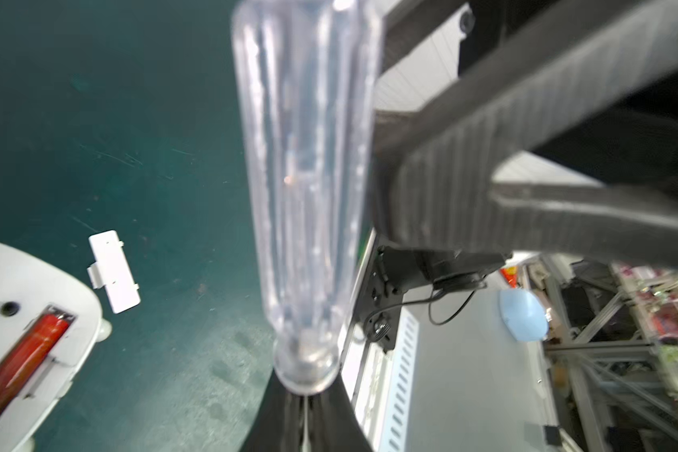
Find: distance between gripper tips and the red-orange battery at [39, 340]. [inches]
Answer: 5.8 inches from the fingertips.
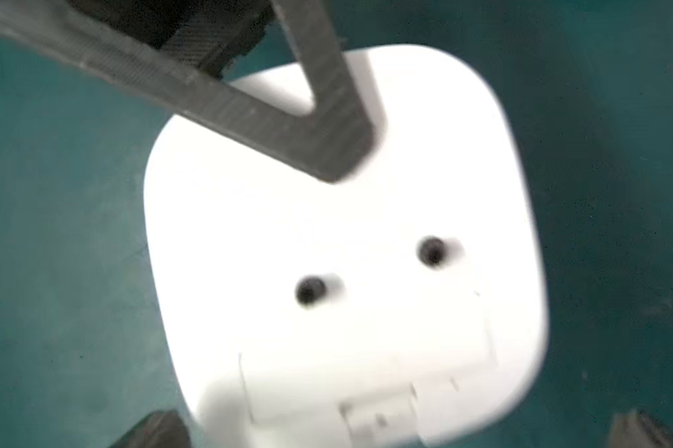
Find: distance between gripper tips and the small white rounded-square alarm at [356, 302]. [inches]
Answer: 1.2 inches from the fingertips.
